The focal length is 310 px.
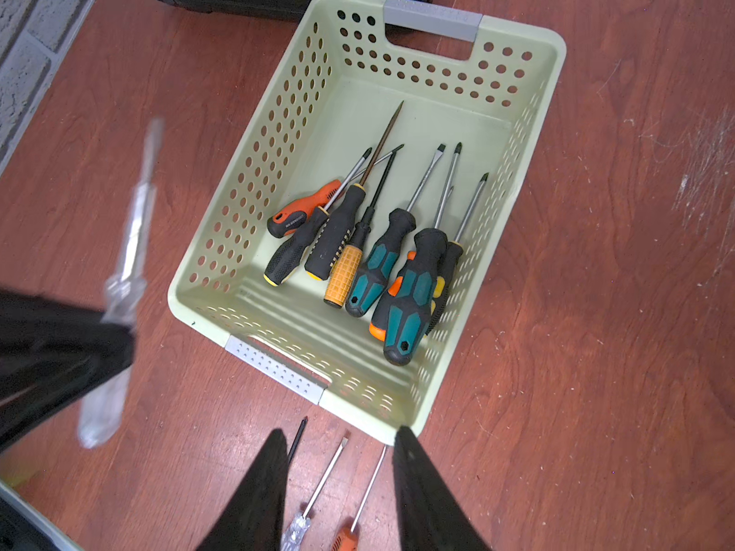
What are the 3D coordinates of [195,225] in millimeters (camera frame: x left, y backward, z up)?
(194, -334, 53)

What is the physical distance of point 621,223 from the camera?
287 mm

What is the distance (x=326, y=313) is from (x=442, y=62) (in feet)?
0.785

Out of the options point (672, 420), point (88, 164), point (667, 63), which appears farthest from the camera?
point (88, 164)

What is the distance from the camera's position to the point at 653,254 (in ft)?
0.920

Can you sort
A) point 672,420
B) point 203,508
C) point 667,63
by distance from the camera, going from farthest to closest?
point 667,63 → point 203,508 → point 672,420

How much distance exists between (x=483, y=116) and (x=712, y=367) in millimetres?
269

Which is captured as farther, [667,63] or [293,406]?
[667,63]

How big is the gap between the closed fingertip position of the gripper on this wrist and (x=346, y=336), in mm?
198

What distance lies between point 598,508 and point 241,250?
358 millimetres

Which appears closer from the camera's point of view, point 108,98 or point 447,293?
point 447,293

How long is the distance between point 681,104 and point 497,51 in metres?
0.188

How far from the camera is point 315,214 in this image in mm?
297

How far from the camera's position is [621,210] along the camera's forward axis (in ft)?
0.949

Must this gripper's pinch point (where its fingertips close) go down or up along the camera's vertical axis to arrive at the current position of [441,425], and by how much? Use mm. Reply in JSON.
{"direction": "down", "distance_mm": 70}

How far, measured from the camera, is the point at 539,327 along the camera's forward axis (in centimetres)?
27.8

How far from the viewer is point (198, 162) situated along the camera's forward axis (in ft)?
1.143

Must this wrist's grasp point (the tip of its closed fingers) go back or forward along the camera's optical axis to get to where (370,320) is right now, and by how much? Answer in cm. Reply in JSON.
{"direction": "forward", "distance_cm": 19.6}

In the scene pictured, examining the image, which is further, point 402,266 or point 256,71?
point 256,71

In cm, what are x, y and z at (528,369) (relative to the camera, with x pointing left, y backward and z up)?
(-13.5, -27.3, -7.4)

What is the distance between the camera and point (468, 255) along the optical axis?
26.6cm

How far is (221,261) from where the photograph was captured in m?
0.274

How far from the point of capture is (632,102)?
307mm

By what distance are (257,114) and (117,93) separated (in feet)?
0.946

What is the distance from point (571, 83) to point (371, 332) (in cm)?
29.9

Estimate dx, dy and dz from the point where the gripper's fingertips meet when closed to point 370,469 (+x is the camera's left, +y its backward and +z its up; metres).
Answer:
(-0.007, -0.175, -0.107)

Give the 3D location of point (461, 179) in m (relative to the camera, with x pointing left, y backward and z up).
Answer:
(-0.091, -0.308, 0.087)
